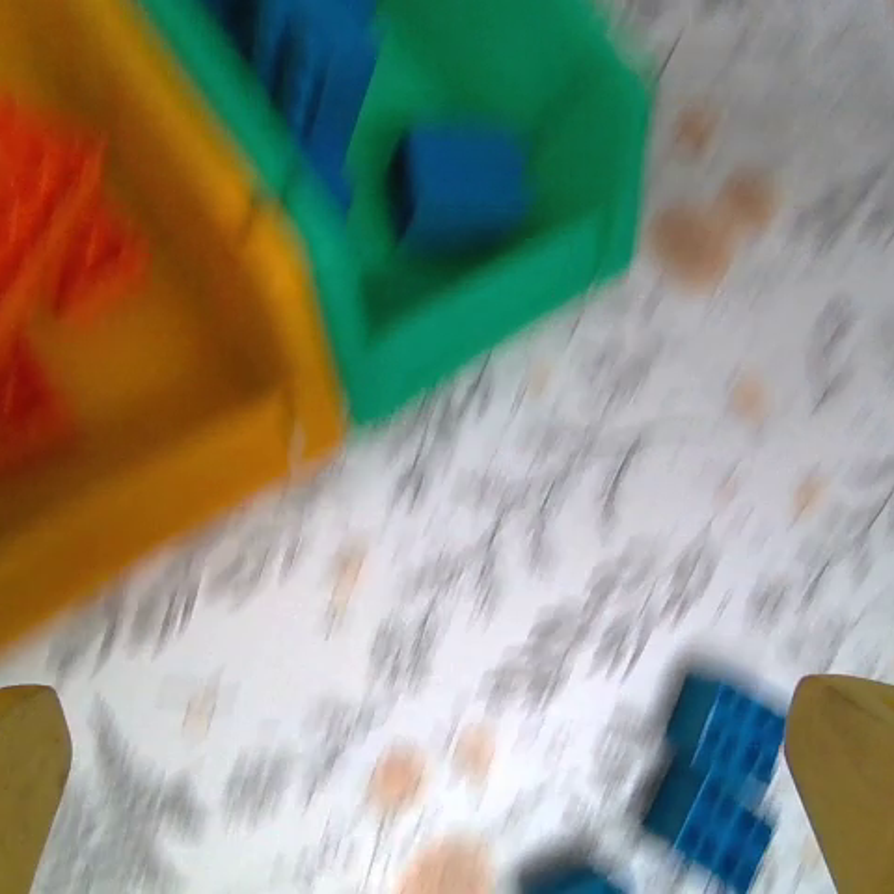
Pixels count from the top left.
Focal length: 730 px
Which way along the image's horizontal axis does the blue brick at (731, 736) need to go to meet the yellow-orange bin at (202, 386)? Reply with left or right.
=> Left
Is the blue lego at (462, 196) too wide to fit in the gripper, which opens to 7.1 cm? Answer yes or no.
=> No
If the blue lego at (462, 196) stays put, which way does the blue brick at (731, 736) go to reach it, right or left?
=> Left
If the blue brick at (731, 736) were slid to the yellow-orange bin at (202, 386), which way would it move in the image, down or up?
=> Up
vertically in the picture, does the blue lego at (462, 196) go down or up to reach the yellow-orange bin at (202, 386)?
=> Down
